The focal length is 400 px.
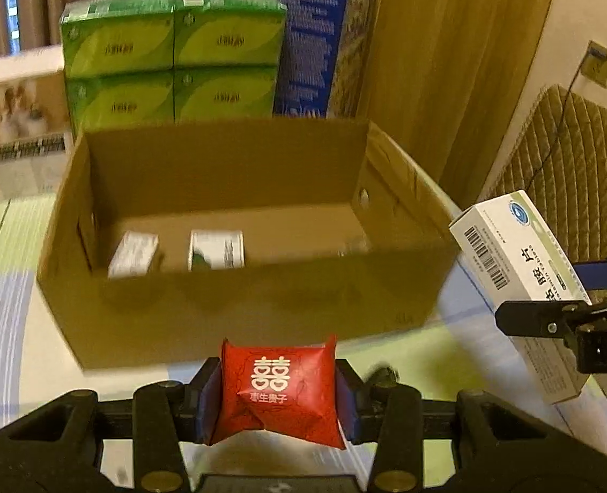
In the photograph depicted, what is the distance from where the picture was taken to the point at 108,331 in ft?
0.890

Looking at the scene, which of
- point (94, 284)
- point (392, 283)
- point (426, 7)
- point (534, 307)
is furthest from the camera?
point (426, 7)

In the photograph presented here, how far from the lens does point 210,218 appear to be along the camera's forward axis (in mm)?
479

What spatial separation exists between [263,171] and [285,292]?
0.701 feet

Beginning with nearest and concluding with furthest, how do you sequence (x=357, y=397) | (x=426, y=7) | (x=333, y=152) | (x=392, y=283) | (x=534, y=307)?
(x=357, y=397) → (x=534, y=307) → (x=392, y=283) → (x=333, y=152) → (x=426, y=7)

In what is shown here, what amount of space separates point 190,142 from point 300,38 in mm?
208

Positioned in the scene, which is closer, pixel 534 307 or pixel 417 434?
pixel 417 434

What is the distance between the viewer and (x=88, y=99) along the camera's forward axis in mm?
411

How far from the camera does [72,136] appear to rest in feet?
1.422

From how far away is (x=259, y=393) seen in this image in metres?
0.127

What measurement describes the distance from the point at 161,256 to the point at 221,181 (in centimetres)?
11.3

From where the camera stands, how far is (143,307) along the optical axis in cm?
26.3

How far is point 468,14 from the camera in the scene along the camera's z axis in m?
0.672

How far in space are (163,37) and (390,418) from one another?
1.495ft

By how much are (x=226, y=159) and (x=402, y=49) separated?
462 mm

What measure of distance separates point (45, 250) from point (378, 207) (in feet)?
1.164

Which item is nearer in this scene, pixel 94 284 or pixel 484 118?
pixel 94 284

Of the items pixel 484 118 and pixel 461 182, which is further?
pixel 461 182

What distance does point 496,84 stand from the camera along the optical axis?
83.8cm

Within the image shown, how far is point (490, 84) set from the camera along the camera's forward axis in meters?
0.831

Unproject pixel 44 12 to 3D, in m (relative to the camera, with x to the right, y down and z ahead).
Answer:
(-0.817, -0.783, 0.927)

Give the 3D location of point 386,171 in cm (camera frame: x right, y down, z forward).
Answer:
(9.3, -8.4, 43.5)

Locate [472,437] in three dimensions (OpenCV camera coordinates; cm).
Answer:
(3.7, 4.0, 7.2)
